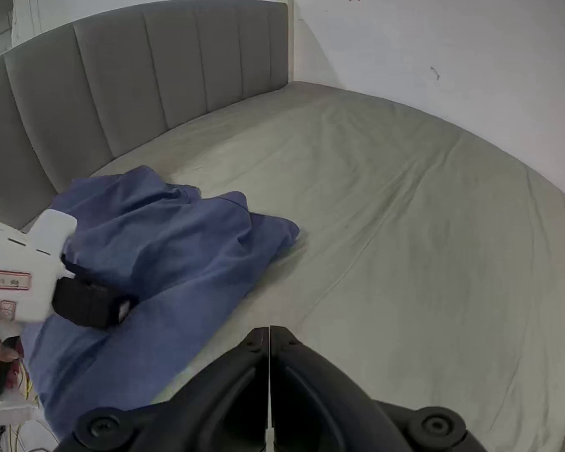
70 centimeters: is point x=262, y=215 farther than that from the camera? No
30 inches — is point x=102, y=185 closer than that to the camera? Yes
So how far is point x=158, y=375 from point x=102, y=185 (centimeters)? Around 34.4 centimeters.
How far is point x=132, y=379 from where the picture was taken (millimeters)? Close to 161 millimeters.
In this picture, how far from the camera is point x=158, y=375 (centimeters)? Somewhere near 16.9 centimeters.
